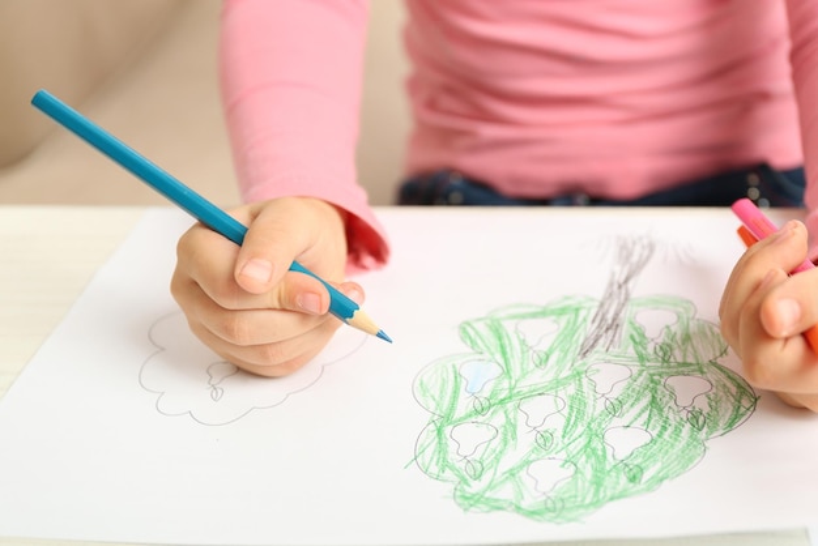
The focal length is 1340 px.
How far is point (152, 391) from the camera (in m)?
0.51
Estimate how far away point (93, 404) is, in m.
0.50
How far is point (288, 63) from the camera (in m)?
0.61
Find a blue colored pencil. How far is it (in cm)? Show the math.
Position in the image: (186, 196)
Endpoints: (34, 94), (390, 340)
Apparent span = √((390 − 34)² + (340 − 94)²) = 433 px
Physical span ≈ 16.0 cm
Depth = focal length × physical span ÷ apparent span = 1340 × 16.0 ÷ 433 = 49.5 cm
